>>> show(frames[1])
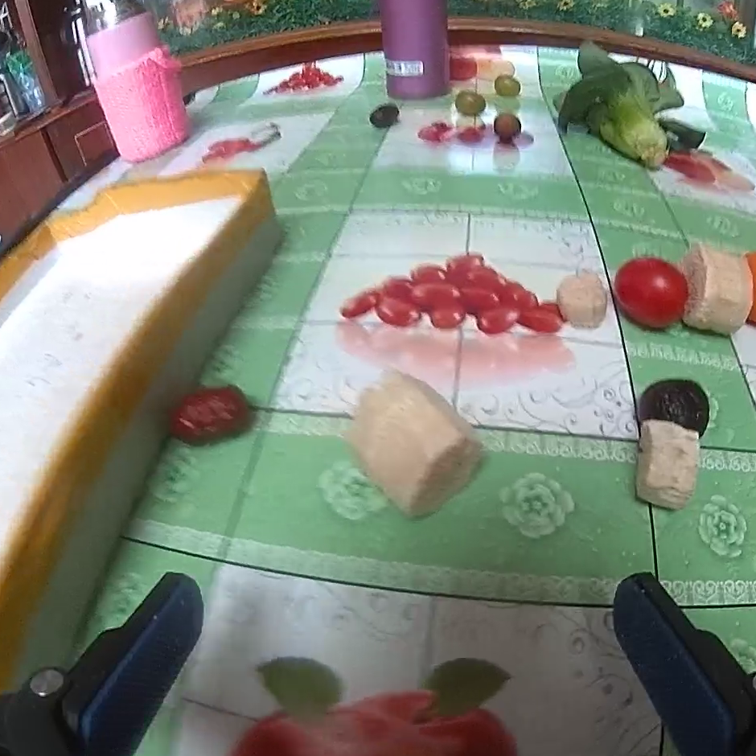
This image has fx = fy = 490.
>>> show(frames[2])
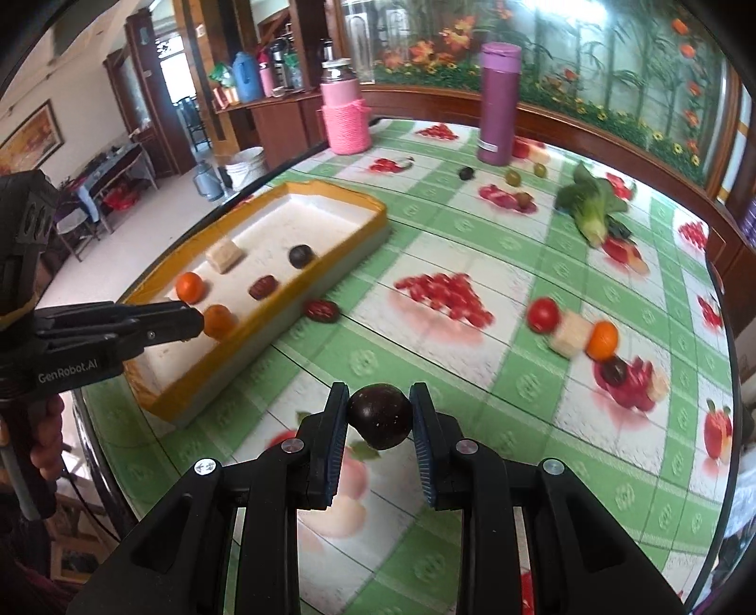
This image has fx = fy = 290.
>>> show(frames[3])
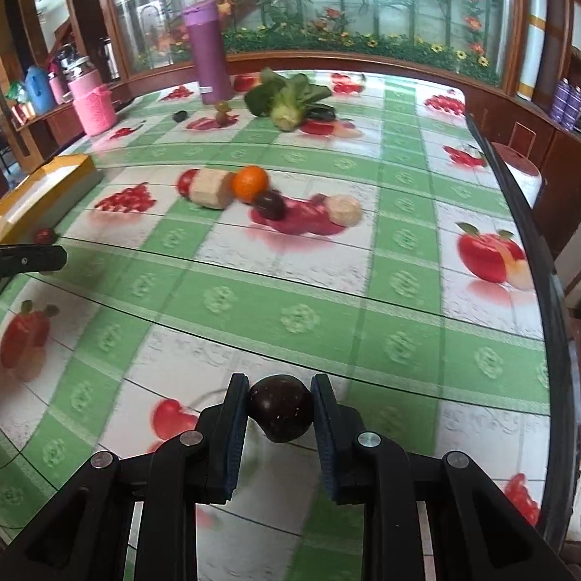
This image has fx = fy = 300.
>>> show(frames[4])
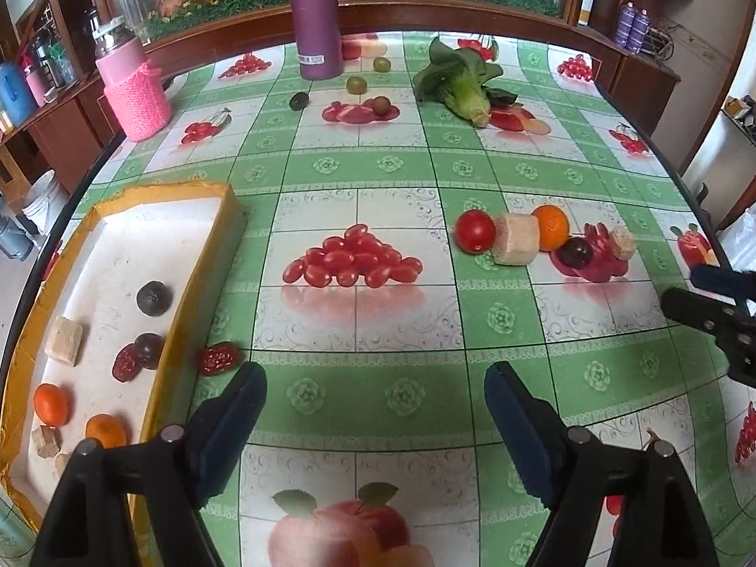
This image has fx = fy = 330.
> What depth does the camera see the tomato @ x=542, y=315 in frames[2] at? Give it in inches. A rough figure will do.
8 inches
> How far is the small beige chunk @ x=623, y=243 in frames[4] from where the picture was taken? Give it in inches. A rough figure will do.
9 inches
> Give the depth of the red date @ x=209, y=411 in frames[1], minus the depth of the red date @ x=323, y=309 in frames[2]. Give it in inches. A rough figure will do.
-3 inches
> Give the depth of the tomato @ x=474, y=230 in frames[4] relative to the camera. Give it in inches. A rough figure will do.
8 inches
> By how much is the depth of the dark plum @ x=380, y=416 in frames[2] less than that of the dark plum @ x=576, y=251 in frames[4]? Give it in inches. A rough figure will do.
4 inches
